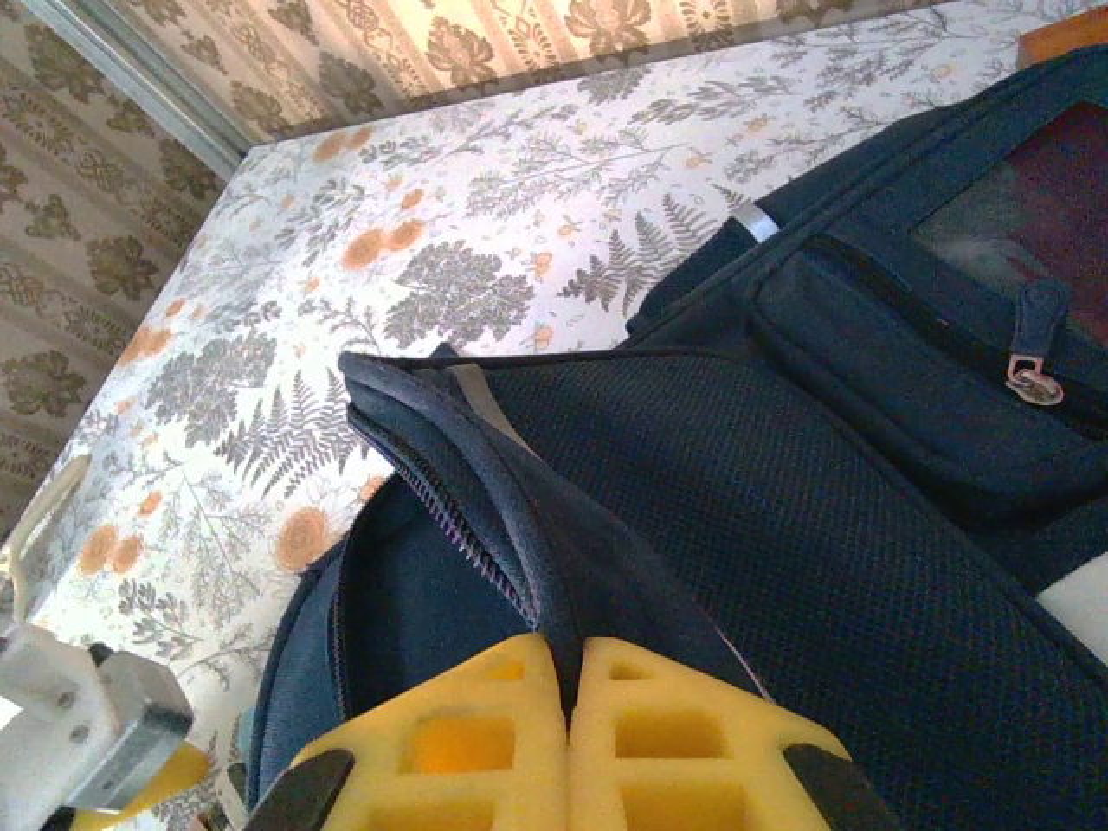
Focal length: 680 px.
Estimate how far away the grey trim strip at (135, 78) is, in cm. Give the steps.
Physical span ≈ 5.5 cm
Edges: (123, 93), (159, 52)
Span in pixels = √((159 − 123)² + (93 − 52)²) = 55 px
Distance = focal length × physical span / span in pixels = 680 × 5.5 / 55 = 68.0 cm
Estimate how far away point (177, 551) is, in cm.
46.4
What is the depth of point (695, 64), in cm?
45.5
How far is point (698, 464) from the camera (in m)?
0.179
